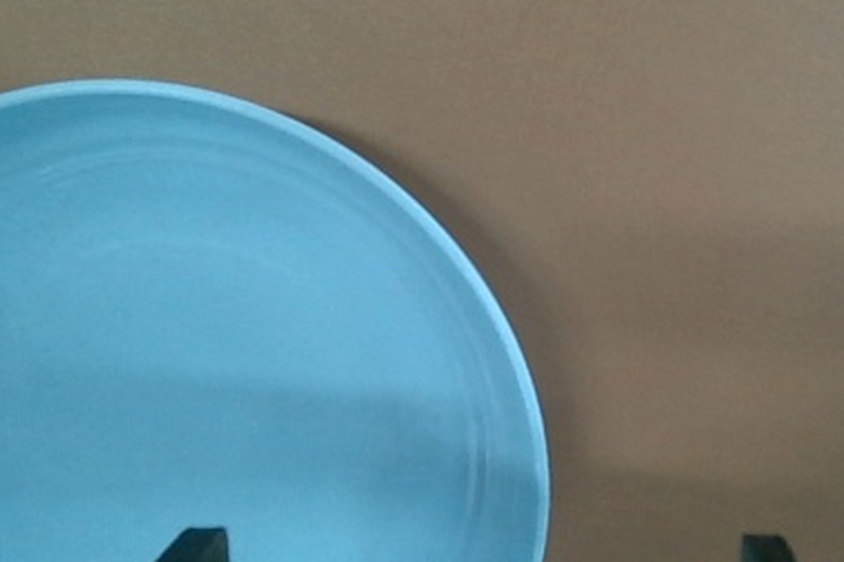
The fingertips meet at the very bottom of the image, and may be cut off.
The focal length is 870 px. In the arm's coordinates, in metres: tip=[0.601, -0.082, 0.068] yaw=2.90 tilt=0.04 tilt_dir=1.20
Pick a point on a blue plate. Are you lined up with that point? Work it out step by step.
Blue plate: pixel (166, 415)
Spot straight below the gripper: (506, 438)
Error right in the picture ≈ -0.091 m
Error up in the picture ≈ 0.003 m
Picture right, in the arm's axes = (cos(yaw), sin(yaw)) = (cos(2.90), sin(2.90)) = (-0.971, 0.239)
Picture up, in the arm's axes = (-sin(yaw), cos(yaw)) = (-0.239, -0.971)
Move = error right × picture right + error up × picture up = -0.091 × (-0.971, 0.239) + 0.003 × (-0.239, -0.971) = (0.088, -0.025) m
New position = tip + move = (0.601, -0.082) + (0.088, -0.025) = (0.689, -0.107) m
Distance to move = √(0.088² + (-0.025)²) = 0.091 m
Lined up (within 0.02 m)? 0.091 ≥ 0.02, so no
